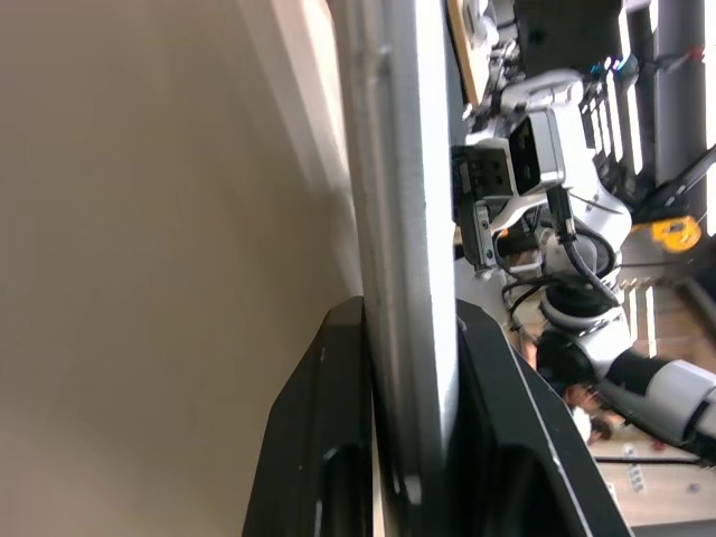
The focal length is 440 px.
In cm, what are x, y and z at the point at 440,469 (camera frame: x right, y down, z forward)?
(1.2, 2.8, 6.3)

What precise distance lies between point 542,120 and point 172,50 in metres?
0.253

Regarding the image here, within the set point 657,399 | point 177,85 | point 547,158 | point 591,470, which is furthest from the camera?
point 657,399

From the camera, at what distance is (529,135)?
274 mm

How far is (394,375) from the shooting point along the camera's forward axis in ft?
0.200

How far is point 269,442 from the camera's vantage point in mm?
61

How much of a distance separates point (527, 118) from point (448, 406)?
0.874 feet

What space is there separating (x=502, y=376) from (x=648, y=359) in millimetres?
425

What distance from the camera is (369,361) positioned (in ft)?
0.228

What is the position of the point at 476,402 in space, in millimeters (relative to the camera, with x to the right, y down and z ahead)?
(17, 19, 62)

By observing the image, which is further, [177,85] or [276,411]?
[177,85]

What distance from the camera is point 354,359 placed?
6.9 cm

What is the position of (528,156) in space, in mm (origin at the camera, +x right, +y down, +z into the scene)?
(108, -73, 280)

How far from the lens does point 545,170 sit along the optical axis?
27.1 cm

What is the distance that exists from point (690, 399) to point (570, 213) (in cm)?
20.7

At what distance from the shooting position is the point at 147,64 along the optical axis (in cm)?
11.0

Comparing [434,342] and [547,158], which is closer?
[434,342]

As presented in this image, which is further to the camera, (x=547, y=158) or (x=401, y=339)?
(x=547, y=158)

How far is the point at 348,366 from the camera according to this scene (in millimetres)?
68

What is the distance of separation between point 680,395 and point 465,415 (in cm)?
41.1

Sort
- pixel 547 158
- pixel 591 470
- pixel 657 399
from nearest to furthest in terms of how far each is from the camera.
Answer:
pixel 591 470, pixel 547 158, pixel 657 399

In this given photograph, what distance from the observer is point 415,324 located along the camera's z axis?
58 mm
